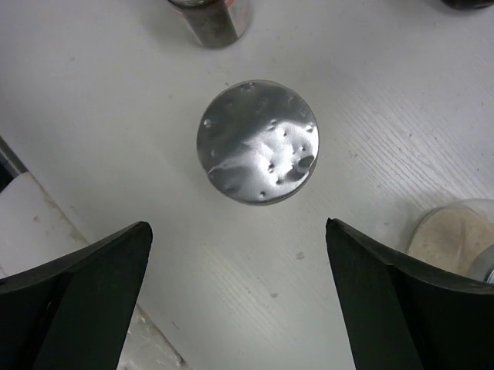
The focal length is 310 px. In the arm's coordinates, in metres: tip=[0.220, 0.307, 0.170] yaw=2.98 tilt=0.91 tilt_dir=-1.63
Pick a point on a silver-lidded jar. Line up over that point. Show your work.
Silver-lidded jar: pixel (217, 22)
Going straight down, the gripper lands at: (262, 211)
Error right in the picture ≈ -0.029 m
Error up in the picture ≈ 0.150 m
Picture right, in the arm's axes = (cos(yaw), sin(yaw)) = (cos(2.98), sin(2.98)) = (-0.987, 0.161)
Picture up, in the arm's axes = (-sin(yaw), cos(yaw)) = (-0.161, -0.987)
Move = error right × picture right + error up × picture up = -0.029 × (-0.987, 0.161) + 0.150 × (-0.161, -0.987) = (0.004, -0.153) m
Target = tip + move = (0.220, 0.307) + (0.004, -0.153) = (0.224, 0.154) m
Length of the move = √(0.004² + (-0.153)²) = 0.153 m
Lined up already (within 0.02 m)? 0.153 ≥ 0.02, so no
